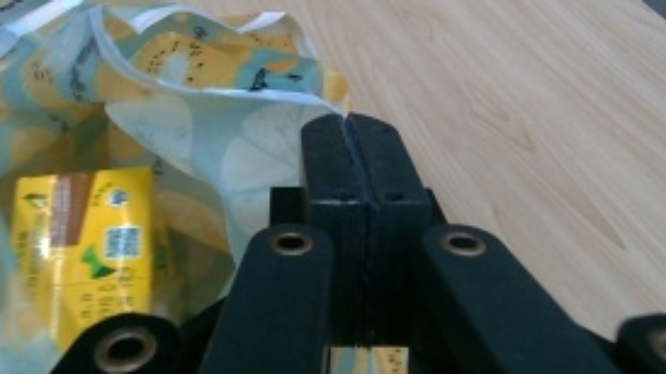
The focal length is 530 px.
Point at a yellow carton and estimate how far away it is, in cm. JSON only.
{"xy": [81, 212], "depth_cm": 15.6}
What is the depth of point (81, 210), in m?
0.156
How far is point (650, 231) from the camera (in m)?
0.301
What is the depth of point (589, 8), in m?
0.403
